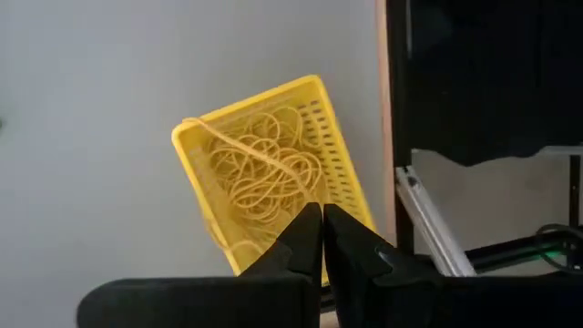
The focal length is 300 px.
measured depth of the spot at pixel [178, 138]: 19.9 cm
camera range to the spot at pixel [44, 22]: 21.3 cm
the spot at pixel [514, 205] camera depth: 35.8 cm
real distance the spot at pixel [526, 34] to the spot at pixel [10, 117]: 50.2 cm
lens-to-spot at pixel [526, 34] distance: 33.3 cm
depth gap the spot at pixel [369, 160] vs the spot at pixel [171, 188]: 4.7 cm
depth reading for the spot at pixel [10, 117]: 21.5 cm
